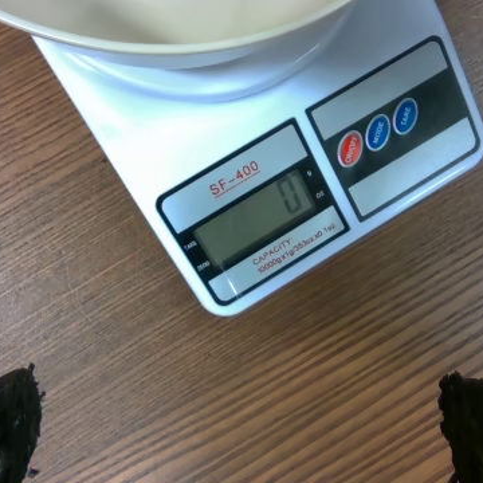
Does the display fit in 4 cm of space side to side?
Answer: yes
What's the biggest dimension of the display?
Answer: about 5.1 cm
